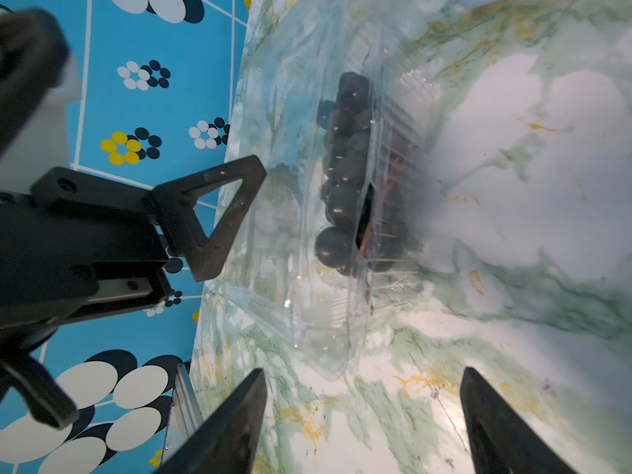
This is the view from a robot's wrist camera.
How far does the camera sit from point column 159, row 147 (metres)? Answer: Maybe 0.479 metres.
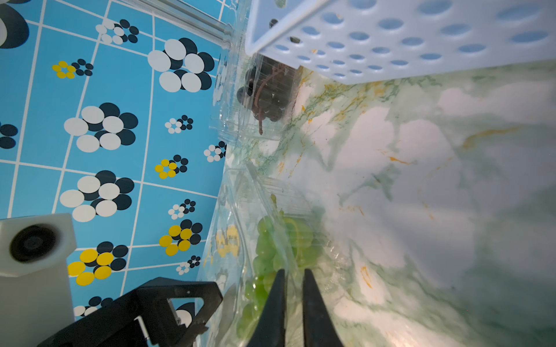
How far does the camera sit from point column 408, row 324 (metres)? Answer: Maybe 0.103 metres.
